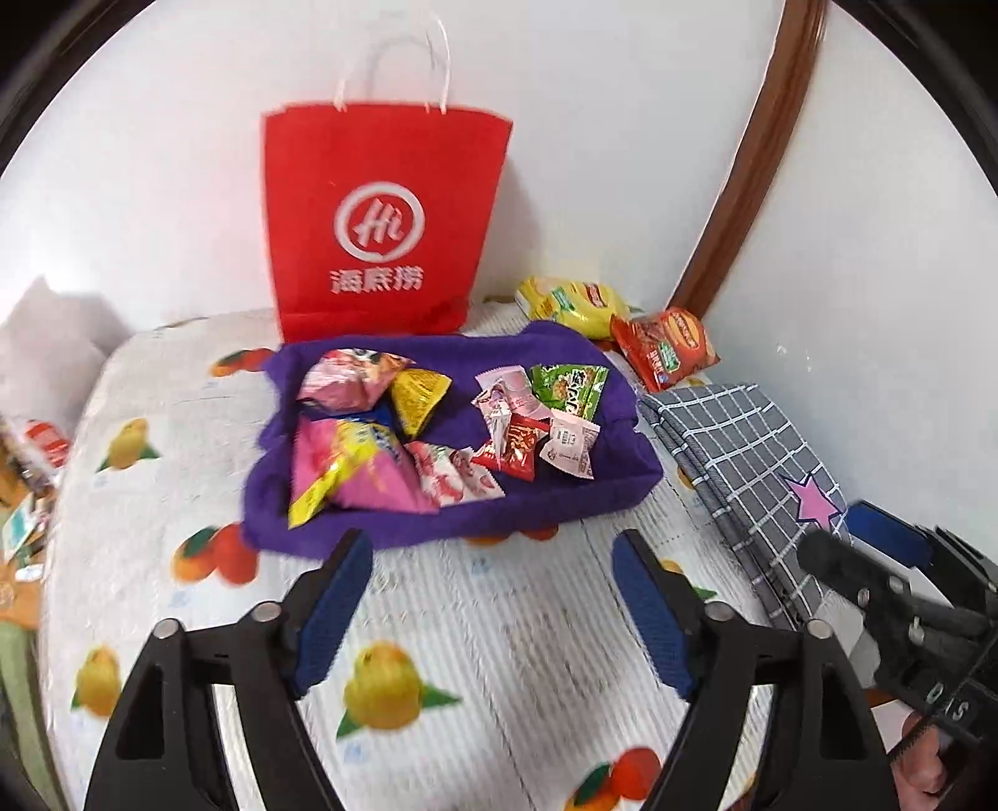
In the comparison between the lychee jelly packet at pixel [566, 387] and the red Haidilao bag at pixel [379, 195], the closer to the camera is the red Haidilao bag.
The lychee jelly packet at pixel [566, 387] has a width of 4.9cm.
The longest measurement of the lychee jelly packet at pixel [566, 387] is around 7.8cm.
